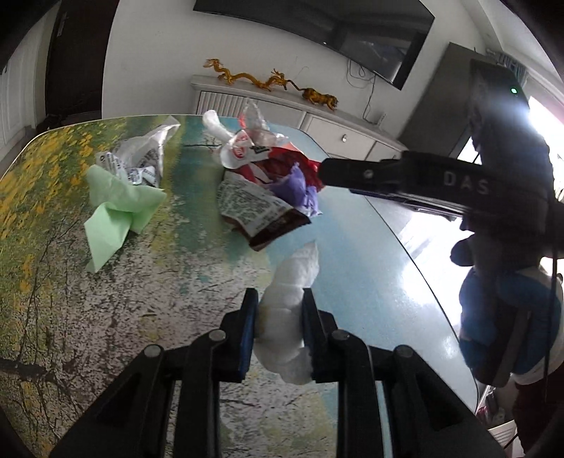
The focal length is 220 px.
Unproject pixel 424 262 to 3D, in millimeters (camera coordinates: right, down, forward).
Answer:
(924, 163, 1143)

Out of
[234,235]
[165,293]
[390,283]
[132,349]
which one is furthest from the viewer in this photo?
[390,283]

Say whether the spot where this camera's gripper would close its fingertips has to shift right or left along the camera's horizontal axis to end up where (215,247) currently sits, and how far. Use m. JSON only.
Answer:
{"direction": "left", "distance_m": 0.049}

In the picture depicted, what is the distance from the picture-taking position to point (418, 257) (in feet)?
3.807

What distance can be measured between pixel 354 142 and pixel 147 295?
1.498 m

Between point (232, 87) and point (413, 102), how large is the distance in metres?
1.685

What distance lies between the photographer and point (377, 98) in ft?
4.416

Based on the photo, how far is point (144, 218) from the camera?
0.134m

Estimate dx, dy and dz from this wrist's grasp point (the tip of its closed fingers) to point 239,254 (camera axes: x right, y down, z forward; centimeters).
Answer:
(-3.1, -2.1, 3.8)

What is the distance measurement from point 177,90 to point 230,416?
4.603ft

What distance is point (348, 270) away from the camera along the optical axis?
0.197 metres

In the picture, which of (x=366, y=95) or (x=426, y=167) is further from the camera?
(x=366, y=95)

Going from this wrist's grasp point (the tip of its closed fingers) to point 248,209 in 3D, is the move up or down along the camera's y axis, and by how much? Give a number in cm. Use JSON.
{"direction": "up", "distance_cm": 5.5}

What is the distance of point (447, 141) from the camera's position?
1.268 meters

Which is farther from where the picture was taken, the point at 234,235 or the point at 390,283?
the point at 390,283

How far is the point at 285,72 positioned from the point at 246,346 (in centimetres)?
143.1

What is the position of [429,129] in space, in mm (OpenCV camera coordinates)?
(1344, -965, 1410)

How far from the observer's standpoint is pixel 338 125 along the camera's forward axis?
1.173 m

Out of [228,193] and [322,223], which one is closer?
[228,193]

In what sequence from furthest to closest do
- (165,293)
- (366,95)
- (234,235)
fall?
(366,95)
(234,235)
(165,293)

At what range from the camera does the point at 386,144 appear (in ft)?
4.518

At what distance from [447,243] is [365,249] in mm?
1917

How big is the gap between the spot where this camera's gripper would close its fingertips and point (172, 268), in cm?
7.7

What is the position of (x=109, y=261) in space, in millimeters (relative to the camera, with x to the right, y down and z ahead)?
(-124, 18, 122)

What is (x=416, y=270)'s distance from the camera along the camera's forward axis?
23.7 centimetres

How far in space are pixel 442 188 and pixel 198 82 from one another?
43.50 inches

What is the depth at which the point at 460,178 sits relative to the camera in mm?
63
